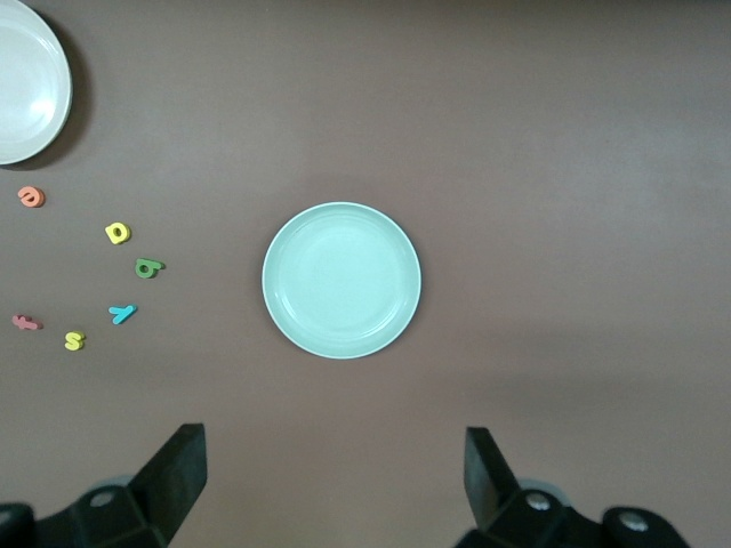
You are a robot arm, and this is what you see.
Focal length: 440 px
**Question:** What depth would a depth sensor at the camera report for the green plate at x=342, y=280? (Unit: cm) Number only.
**Answer:** 57.5

**Question:** From this vantage point, how far off is pixel x=129, y=368? (Unit: cm) Number only.
**Answer:** 59.8

**Question:** Estimate depth: pixel x=35, y=387. (Unit: cm) Number only.
**Answer:** 60.3

**Question:** How far away does pixel x=276, y=465 sit from the point where this was shot? (Unit: cm) Number only.
**Answer:** 61.4

**Question:** What depth would a depth sensor at the camera report for pixel x=391, y=357? (Unit: cm) Number only.
**Answer:** 59.3

**Question:** What is the depth value of pixel x=85, y=30? (Unit: cm) Number only.
**Answer:** 54.2

